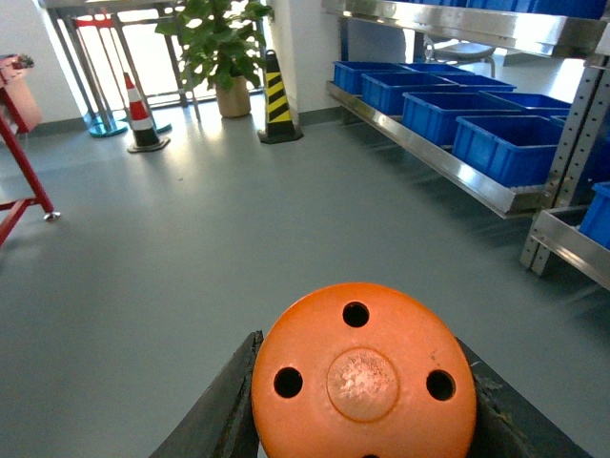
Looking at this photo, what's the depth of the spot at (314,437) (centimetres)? 6.6
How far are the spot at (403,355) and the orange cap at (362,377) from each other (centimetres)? 0.9
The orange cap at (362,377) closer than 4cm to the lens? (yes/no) No.
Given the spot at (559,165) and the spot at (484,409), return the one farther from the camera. spot at (559,165)
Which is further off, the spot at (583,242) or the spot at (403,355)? spot at (583,242)
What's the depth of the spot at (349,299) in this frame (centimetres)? 7.8
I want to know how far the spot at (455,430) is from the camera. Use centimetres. 6.6
